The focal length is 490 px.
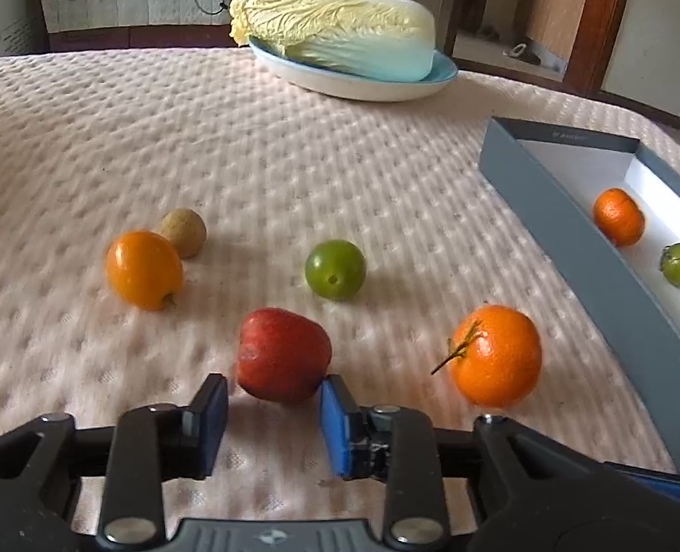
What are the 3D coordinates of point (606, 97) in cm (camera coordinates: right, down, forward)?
(159.2, -102.0, 240.1)

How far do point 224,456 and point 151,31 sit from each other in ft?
5.709

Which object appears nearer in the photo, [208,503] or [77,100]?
[208,503]

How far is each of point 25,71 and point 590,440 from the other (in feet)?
1.808

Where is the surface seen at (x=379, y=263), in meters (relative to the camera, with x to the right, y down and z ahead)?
(0.020, -0.006, 0.243)

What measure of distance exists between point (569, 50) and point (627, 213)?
300.0 cm

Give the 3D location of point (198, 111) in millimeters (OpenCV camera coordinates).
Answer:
(-105, -126, 344)

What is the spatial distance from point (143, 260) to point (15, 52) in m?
1.793

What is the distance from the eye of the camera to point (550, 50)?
9.214 ft

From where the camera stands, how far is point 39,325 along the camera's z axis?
0.573 ft

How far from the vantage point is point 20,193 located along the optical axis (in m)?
0.238

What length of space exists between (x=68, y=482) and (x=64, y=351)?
11.0cm

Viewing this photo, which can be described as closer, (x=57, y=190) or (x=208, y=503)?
(x=208, y=503)

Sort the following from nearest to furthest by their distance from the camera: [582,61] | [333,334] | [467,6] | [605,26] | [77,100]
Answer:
[333,334], [77,100], [605,26], [582,61], [467,6]

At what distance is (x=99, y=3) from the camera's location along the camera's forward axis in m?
1.368

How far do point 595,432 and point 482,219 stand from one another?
150 millimetres

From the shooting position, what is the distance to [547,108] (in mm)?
504

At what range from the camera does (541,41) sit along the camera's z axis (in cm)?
288.2

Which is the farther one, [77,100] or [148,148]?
[77,100]

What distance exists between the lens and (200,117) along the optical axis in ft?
1.106

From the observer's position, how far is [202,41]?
1546mm

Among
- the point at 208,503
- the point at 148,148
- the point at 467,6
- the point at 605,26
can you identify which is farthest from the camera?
the point at 467,6

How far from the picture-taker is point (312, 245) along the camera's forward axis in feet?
0.803
